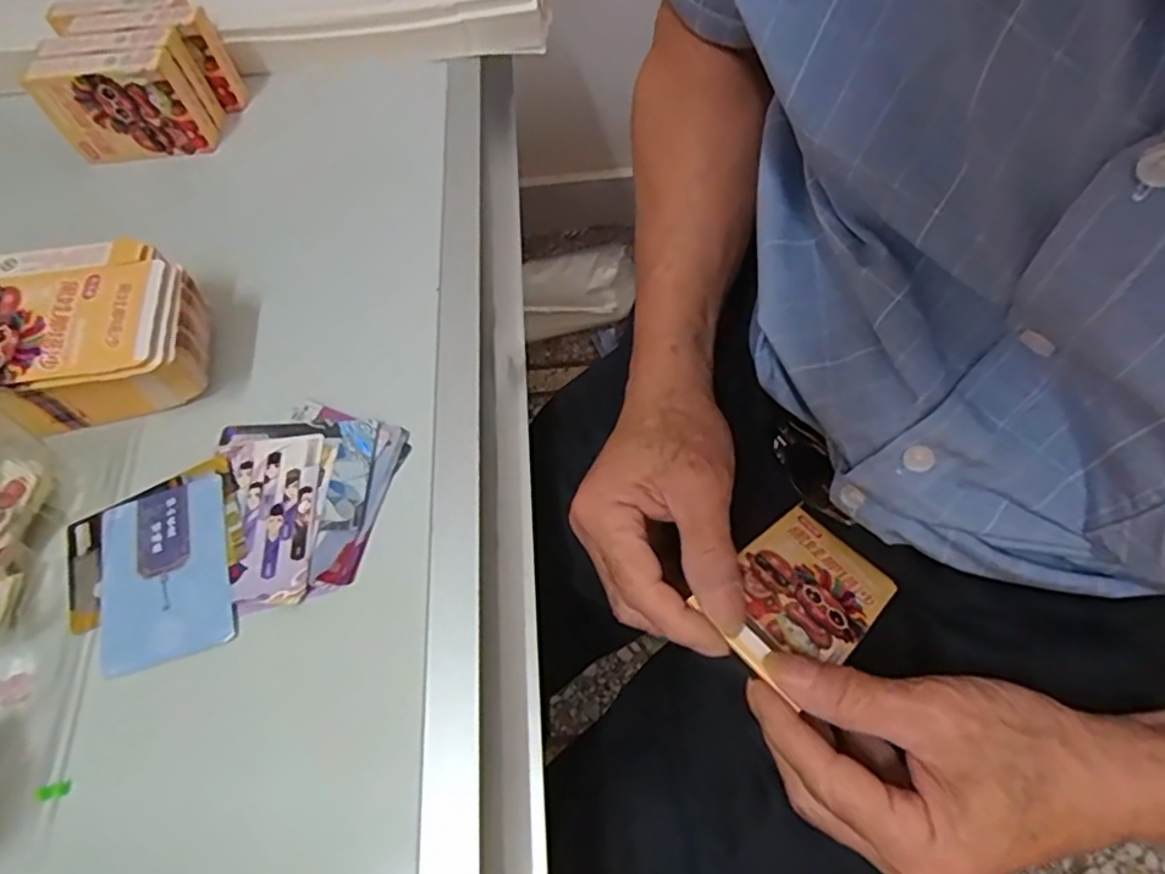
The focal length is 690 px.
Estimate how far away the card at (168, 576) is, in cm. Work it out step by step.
Edges: (165, 489), (165, 663)
Actual span ≈ 8.4 cm
Span in the image = 663 − 489 = 174 px
Depth = focal length × actual span ÷ span in the image = 690 × 8.4 ÷ 174 = 33.3 cm
